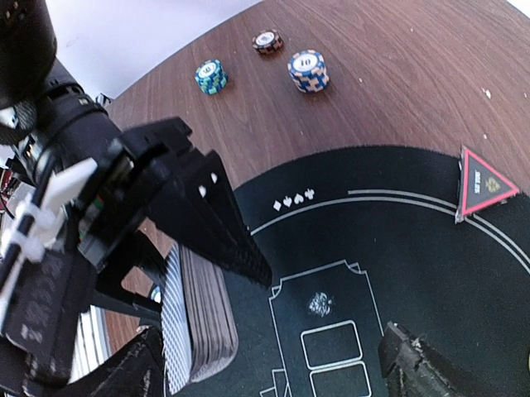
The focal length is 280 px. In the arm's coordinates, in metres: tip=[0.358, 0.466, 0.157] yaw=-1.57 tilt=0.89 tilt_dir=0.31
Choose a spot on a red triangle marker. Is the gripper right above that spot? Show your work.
Red triangle marker: at (484, 186)
Where the gripper would land: (332, 327)
Gap right in the picture ≈ 0.143 m
Gap up in the picture ≈ 0.093 m
Picture right, in the arm's axes = (cos(yaw), sin(yaw)) = (cos(-1.57), sin(-1.57)) = (0.001, -1.000)
Picture up, in the arm's axes = (-sin(yaw), cos(yaw)) = (1.000, 0.001)
Move = gap right × picture right + gap up × picture up = 0.143 × (0.001, -1.000) + 0.093 × (1.000, 0.001) = (0.093, -0.143) m
New position = tip + move = (0.358, 0.466) + (0.093, -0.143) = (0.451, 0.323) m
Length of the move = √(0.093² + (-0.143)²) = 0.171 m
Lined up (within 0.02 m)? 0.171 ≥ 0.02, so no
